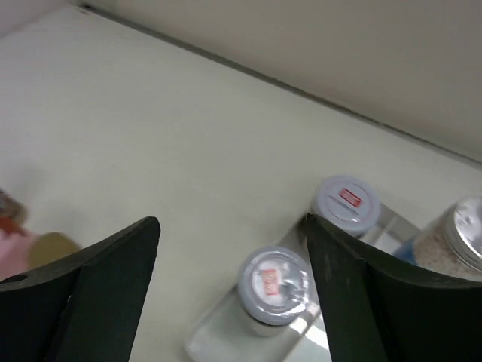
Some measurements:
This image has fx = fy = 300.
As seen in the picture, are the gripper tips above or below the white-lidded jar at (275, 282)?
above
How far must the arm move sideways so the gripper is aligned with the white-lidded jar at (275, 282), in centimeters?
3.1 cm right
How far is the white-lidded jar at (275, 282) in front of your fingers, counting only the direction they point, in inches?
0.4 in
